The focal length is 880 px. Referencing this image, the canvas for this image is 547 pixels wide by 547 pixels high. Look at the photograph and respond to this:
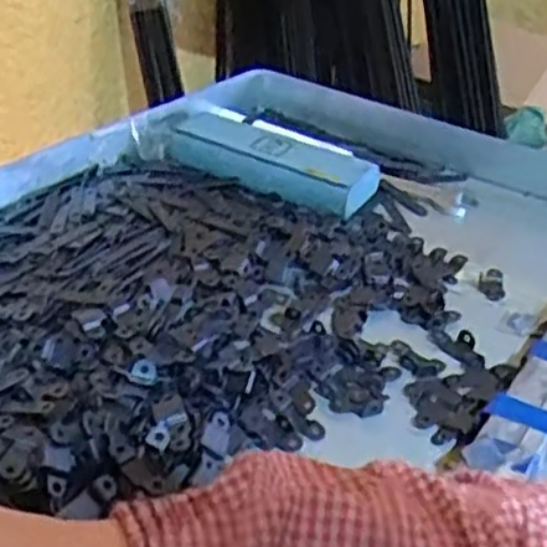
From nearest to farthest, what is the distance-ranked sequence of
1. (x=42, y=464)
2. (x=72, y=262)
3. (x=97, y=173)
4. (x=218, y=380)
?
(x=42, y=464) → (x=218, y=380) → (x=72, y=262) → (x=97, y=173)

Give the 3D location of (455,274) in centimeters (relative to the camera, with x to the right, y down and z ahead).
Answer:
(12.0, 0.1, 57.7)

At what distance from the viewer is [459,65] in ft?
5.998

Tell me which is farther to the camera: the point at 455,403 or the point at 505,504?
the point at 455,403

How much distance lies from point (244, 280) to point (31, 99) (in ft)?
3.565

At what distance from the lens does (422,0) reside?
176.7 centimetres

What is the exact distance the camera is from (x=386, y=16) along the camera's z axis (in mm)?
1534

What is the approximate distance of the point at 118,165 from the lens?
2.222 feet

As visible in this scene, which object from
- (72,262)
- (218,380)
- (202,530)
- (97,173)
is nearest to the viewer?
(202,530)

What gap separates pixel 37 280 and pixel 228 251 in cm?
12.1

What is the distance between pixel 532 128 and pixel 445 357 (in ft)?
4.809

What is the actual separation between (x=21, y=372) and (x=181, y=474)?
0.106 m

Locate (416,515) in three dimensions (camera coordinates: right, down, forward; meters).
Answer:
(0.048, 0.080, 0.298)

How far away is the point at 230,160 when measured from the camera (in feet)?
2.153

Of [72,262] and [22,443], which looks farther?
[72,262]

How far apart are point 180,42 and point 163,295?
140.0 cm

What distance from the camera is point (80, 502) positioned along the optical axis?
39.4cm

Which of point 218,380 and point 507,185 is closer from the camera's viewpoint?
point 218,380

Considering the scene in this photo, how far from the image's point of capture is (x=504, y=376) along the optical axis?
0.485 m

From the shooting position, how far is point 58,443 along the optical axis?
1.326 feet

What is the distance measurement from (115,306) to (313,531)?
247mm

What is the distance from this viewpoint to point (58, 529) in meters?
0.287

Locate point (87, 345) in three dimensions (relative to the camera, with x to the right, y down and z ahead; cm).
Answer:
(-9.9, 3.8, 47.4)
